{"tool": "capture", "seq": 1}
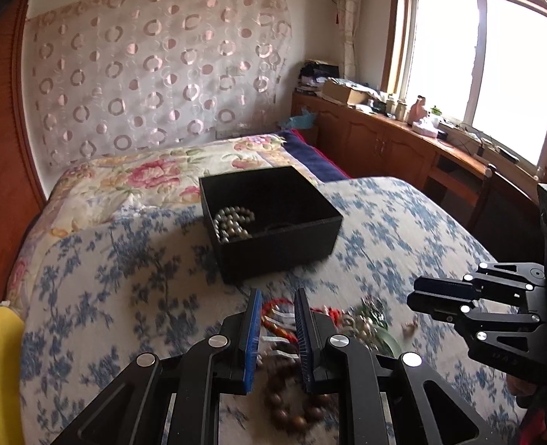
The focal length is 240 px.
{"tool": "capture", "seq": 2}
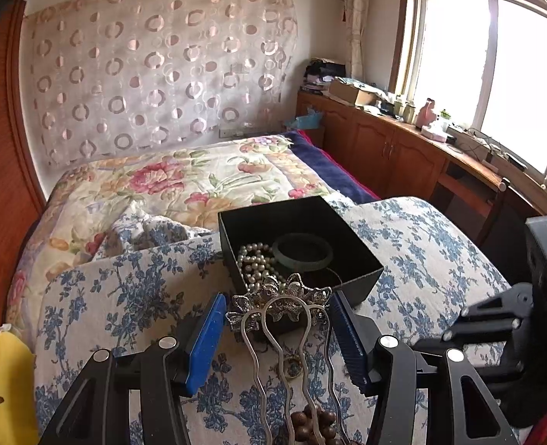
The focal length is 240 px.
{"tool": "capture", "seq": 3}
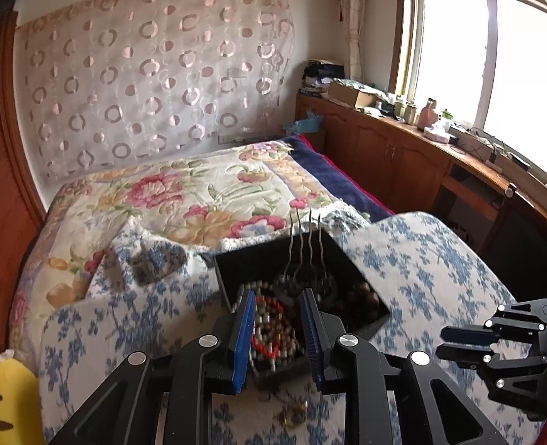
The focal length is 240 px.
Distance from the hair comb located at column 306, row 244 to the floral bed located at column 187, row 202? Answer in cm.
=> 74.0 centimetres
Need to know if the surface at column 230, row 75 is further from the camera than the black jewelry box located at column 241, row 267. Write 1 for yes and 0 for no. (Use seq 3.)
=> 1
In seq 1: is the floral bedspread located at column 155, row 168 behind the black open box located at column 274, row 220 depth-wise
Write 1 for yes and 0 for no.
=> 1
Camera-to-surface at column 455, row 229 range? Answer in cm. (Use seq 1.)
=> 33.5 centimetres
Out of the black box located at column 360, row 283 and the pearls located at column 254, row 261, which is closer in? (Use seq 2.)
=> The black box
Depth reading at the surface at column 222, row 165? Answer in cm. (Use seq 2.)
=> 108.6 centimetres
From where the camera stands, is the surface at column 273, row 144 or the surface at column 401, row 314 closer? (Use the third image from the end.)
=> The surface at column 401, row 314
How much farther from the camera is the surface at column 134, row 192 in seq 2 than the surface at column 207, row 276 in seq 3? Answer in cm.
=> 59.9 centimetres
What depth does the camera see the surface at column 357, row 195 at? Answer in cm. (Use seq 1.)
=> 38.3 centimetres
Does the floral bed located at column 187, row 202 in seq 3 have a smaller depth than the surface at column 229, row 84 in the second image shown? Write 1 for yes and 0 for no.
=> 1
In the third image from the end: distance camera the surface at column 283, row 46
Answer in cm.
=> 171.4 centimetres
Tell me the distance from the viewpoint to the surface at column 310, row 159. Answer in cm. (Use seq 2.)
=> 120.6 centimetres
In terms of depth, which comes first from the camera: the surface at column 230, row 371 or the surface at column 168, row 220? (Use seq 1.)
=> The surface at column 230, row 371
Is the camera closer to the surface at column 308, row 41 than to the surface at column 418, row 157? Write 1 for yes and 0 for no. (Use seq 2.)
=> 0
